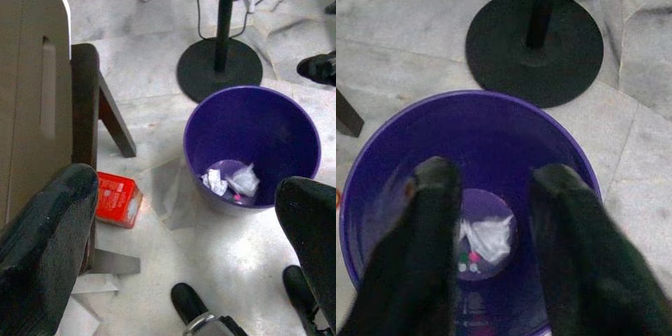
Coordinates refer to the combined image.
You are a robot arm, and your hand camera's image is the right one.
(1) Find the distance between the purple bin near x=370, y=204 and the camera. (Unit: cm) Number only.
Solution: 37.1
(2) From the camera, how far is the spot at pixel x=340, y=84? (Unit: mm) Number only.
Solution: 677
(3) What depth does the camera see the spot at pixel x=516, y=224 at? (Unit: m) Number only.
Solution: 0.617
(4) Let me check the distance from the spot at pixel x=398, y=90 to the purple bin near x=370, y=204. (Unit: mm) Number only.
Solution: 378
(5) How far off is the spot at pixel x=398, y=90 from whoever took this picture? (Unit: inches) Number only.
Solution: 26.9
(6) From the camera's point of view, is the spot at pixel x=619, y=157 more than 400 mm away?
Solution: yes
